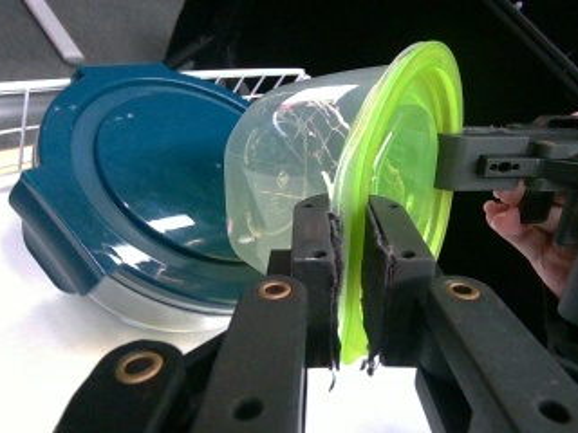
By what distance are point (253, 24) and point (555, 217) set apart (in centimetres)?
144.1

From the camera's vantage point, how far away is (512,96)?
0.998m

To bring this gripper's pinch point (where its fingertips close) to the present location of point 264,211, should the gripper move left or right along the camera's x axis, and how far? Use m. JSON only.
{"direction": "left", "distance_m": 0.025}

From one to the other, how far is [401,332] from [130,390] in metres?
0.053

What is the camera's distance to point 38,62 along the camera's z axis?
52.14 inches

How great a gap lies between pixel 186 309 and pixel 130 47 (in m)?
1.740

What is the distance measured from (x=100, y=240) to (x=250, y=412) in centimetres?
11.6

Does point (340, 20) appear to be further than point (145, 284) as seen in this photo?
Yes

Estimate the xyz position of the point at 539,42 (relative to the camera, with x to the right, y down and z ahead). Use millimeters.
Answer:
(612, -427, 921)

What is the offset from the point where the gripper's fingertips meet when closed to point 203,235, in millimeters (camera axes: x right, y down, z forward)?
(-53, 1, 60)

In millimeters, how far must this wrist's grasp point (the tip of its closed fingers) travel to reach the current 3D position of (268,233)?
54

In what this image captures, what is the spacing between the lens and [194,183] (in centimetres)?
19.0

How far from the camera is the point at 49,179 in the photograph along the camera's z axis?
15.0cm

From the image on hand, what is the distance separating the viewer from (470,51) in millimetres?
1031

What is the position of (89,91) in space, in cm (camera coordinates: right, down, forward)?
(-9.3, -5.9, 18.7)

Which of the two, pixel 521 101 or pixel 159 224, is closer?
pixel 159 224

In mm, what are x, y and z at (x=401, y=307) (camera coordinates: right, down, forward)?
(23, 19, 79)

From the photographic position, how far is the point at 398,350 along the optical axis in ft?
0.273

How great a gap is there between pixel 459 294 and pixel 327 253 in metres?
0.026

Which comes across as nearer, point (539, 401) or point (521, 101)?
point (539, 401)

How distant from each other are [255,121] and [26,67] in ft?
4.776

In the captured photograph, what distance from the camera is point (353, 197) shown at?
0.337 ft

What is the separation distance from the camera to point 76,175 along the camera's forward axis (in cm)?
15.8

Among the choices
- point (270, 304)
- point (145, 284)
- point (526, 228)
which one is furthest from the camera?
point (526, 228)

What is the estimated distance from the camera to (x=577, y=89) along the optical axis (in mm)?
890

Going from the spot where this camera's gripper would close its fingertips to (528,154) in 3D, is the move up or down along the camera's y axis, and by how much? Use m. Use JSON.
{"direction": "up", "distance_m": 0.035}

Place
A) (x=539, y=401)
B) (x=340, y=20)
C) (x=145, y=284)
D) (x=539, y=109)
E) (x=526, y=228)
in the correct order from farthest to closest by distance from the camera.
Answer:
(x=340, y=20) > (x=539, y=109) > (x=526, y=228) > (x=145, y=284) > (x=539, y=401)
